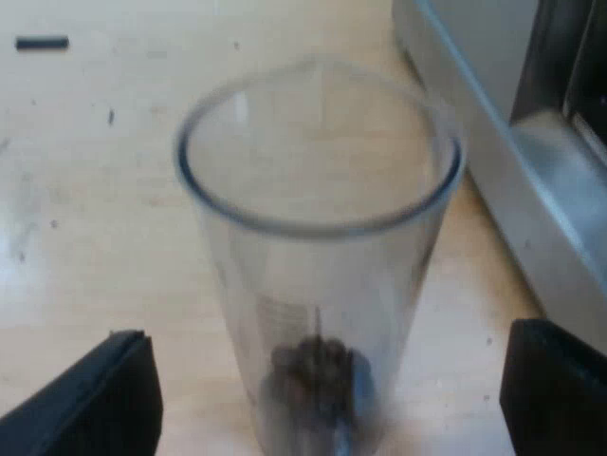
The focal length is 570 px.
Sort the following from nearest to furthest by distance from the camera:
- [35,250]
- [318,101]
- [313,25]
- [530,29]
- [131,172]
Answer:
[530,29] < [35,250] < [131,172] < [318,101] < [313,25]

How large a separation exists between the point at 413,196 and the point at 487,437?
11.6 cm

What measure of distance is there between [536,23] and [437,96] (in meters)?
0.09

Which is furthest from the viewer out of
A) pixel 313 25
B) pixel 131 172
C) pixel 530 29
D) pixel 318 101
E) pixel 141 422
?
pixel 313 25

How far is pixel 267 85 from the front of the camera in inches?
13.03

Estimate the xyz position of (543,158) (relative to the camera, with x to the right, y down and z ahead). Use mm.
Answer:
(80, -29, 199)

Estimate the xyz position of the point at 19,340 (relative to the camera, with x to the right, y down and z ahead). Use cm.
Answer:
(-10.4, 3.5, 20.8)

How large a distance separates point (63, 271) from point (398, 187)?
14.9cm

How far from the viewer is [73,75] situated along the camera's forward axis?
339mm

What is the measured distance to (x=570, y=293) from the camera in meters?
0.18

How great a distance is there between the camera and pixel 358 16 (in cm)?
39.0

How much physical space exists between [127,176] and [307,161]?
0.09 m

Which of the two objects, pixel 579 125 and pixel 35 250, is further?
pixel 35 250

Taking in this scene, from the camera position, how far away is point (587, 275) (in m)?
0.17

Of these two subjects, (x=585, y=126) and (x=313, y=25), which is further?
(x=313, y=25)

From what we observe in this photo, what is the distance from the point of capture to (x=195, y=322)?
213 mm

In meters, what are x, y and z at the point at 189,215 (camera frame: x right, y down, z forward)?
(-0.054, -0.012, 0.254)

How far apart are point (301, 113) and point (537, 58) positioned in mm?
139

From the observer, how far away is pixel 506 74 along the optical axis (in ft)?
0.70

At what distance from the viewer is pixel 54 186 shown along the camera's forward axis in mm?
268

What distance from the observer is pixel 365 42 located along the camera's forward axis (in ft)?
1.20

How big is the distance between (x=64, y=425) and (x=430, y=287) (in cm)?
16.4
